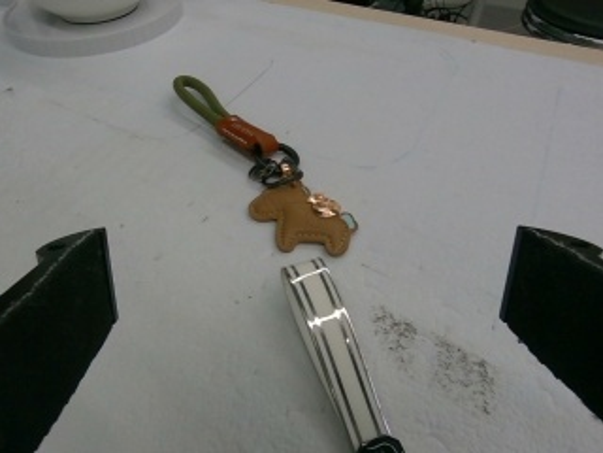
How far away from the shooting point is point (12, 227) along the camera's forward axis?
20.5 centimetres

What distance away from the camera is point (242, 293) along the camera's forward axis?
183 millimetres

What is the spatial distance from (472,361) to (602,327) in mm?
99

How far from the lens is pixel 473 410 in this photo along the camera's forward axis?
154mm

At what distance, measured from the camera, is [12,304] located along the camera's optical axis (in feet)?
0.193

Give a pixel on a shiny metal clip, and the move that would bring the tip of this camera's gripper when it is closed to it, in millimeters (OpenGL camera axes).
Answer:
(330, 344), offset (12, -37, -41)

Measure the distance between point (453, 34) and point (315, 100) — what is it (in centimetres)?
16.3

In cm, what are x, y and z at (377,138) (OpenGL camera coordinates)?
(4.7, 5.5, -26.3)

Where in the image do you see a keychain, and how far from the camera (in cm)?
[270, 165], 23.4 cm

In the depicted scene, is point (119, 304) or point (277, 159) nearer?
point (119, 304)

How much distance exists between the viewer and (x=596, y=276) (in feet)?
0.250

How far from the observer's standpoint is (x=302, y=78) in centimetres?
31.3

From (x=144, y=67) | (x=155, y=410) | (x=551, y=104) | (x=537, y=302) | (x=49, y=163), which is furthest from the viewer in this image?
(x=144, y=67)

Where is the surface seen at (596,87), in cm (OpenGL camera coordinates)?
(20.7, 9.8, -30.8)

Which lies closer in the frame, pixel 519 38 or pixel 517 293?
pixel 517 293

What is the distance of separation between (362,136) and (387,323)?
0.430ft

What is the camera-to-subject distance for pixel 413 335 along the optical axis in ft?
0.568

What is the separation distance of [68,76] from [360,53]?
23.9 centimetres

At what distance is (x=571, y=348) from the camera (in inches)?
3.21
